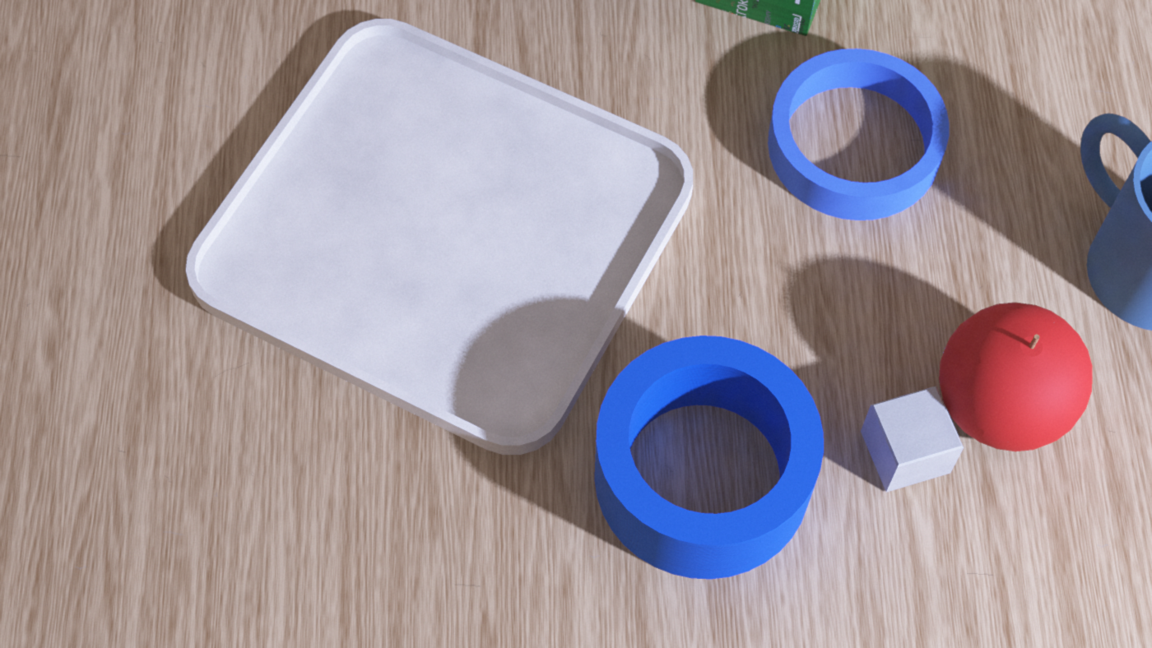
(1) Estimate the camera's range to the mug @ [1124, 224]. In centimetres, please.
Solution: 86.8 centimetres
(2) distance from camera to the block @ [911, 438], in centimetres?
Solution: 84.6 centimetres
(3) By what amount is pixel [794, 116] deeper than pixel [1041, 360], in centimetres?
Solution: 13.9 centimetres
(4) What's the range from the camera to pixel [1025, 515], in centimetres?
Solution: 86.5 centimetres
